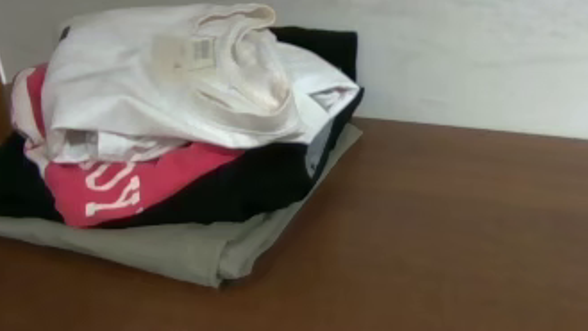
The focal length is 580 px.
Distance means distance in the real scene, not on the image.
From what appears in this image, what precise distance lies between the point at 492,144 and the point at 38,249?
417mm

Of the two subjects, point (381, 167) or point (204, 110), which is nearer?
point (204, 110)

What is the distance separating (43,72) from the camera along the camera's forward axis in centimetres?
48.2

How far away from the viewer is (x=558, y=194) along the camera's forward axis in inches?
19.03

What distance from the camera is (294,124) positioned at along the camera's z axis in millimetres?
411

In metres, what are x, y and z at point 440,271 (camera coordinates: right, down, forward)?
(0.103, 0.074, 0.396)

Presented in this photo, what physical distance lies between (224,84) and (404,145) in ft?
0.725

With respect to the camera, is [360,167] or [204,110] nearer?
[204,110]

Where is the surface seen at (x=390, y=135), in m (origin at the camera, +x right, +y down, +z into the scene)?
(0.102, -0.032, 0.602)

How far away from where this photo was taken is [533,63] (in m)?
0.568

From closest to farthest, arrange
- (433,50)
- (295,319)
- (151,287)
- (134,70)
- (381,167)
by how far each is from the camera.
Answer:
(295,319) → (151,287) → (134,70) → (381,167) → (433,50)

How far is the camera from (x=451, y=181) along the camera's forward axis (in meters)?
0.509

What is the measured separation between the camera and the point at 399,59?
0.608 m

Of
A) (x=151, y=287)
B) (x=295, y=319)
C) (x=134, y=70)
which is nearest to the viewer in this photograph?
(x=295, y=319)

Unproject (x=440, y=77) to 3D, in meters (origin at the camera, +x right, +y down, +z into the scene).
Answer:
(0.155, -0.092, 0.603)

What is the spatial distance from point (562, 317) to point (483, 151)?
24.1cm

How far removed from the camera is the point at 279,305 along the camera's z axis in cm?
37.4

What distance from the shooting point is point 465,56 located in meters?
0.585

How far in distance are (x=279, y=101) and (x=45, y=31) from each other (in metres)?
0.428

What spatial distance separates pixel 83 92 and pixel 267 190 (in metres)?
0.145

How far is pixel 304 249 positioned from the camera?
0.428 m

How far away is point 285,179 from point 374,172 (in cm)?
13.7
